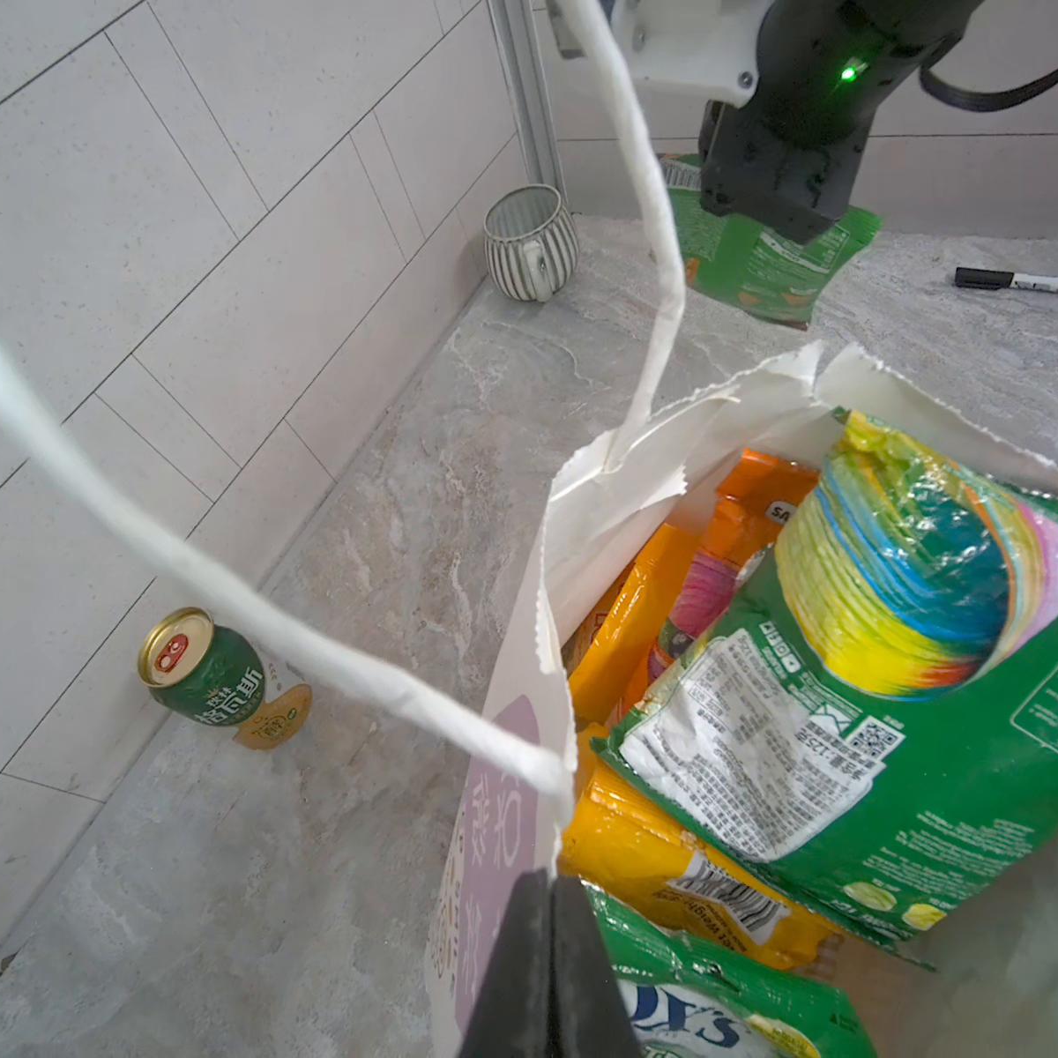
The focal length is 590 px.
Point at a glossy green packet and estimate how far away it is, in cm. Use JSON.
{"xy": [728, 1019], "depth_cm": 21.4}
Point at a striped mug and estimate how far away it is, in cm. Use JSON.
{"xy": [546, 226], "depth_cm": 60.1}
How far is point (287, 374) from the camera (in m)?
0.549
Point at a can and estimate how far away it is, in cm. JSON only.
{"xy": [205, 674], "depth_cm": 38.1}
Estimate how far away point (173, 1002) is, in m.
0.390
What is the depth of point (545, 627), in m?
0.125
